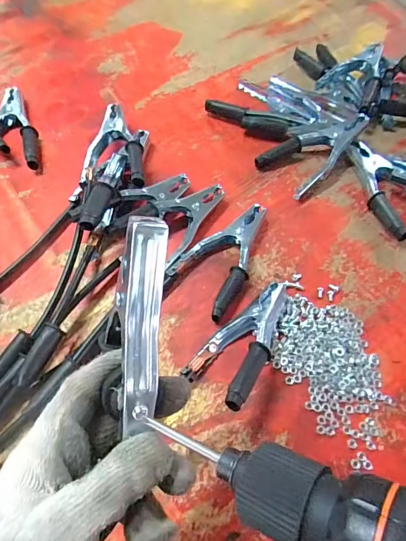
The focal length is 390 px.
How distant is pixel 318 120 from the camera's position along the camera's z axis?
1.720ft

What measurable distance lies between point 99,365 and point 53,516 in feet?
0.23

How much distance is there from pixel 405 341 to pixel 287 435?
6.18 inches

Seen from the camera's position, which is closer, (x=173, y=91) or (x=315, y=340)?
(x=315, y=340)

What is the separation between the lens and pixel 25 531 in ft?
0.55

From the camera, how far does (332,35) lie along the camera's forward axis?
65.8 cm

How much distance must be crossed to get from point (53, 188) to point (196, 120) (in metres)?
0.22

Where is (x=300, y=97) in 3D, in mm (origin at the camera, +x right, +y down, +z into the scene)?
(137, -244, 550)

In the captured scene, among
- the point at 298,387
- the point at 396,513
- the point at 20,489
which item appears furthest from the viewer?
the point at 298,387

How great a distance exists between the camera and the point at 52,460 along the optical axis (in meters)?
0.19

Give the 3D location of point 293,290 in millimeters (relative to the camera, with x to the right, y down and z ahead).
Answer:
(98, 21, 427)

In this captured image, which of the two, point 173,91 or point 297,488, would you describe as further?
point 173,91

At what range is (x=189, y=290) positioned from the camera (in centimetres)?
43.7

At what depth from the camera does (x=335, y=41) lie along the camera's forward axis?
0.65m

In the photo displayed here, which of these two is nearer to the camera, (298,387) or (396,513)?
(396,513)

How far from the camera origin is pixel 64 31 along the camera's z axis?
2.185 feet

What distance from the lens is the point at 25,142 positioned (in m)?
0.52

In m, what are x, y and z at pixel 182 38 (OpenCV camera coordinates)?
(-0.034, -0.381, 0.642)

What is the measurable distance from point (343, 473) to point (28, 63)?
0.70 m

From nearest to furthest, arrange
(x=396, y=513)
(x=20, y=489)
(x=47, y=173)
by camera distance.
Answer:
(x=396, y=513) → (x=20, y=489) → (x=47, y=173)

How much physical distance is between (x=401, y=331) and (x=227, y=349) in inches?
7.19

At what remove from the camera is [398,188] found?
0.50 metres

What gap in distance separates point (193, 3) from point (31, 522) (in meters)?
0.78
